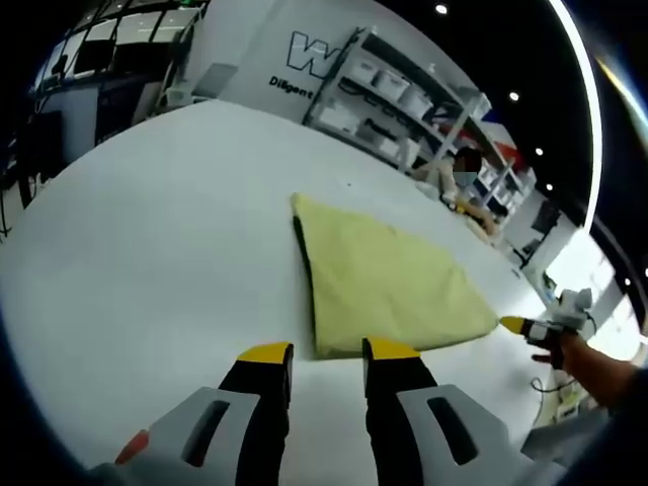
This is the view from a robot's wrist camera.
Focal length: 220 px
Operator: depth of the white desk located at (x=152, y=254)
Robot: 0.126 m
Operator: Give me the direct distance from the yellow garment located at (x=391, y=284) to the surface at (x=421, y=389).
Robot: 0.183 m
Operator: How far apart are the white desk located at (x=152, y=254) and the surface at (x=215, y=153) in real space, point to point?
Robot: 0.233 m
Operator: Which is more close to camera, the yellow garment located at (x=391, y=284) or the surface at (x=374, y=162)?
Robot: The yellow garment located at (x=391, y=284)
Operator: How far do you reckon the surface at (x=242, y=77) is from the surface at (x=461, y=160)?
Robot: 2.295 m
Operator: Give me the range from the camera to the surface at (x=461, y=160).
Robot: 1.298 m
